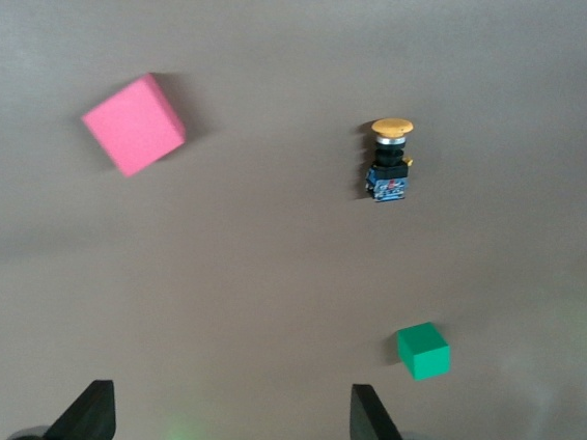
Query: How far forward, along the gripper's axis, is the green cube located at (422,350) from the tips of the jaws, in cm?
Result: 34.9 centimeters
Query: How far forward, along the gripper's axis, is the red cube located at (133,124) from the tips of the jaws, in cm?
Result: 17.8 centimeters
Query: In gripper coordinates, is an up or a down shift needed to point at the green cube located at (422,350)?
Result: Down
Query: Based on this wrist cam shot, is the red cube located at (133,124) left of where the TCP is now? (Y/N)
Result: Y
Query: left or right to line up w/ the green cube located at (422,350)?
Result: Right
